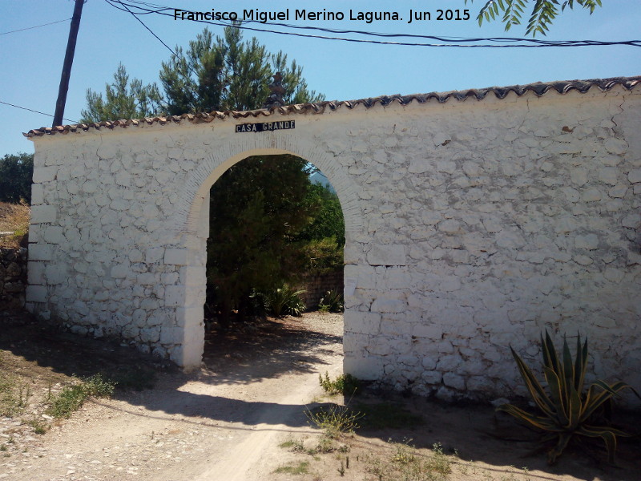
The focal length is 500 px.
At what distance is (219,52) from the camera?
1079 cm

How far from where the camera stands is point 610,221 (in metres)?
5.28

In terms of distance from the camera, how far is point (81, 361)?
6.36 meters

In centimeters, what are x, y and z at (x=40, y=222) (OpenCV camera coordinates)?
(-432, -28, 770)

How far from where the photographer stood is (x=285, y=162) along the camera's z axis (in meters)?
9.88

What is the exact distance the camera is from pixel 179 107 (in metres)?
10.8

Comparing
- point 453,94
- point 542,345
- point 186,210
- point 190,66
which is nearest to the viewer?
point 542,345

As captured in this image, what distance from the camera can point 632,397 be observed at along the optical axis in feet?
16.6

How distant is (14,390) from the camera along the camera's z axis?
521 centimetres

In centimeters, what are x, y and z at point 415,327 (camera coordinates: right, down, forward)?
(109, 100, 575)

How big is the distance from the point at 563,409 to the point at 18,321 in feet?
23.8

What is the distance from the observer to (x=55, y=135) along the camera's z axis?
7574 mm

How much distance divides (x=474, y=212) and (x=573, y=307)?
4.73 feet

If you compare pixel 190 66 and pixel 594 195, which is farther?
pixel 190 66

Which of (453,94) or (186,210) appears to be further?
(186,210)

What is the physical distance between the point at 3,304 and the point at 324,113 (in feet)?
18.7

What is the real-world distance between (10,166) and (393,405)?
21493mm

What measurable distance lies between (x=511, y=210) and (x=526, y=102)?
122 cm

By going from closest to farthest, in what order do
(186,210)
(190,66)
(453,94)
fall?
(453,94) → (186,210) → (190,66)

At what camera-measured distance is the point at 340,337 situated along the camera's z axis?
11070mm

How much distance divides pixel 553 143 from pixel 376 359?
3.13 m

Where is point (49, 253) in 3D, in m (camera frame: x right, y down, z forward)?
(-4.14, 0.20, 7.60)

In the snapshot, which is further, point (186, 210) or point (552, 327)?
point (186, 210)
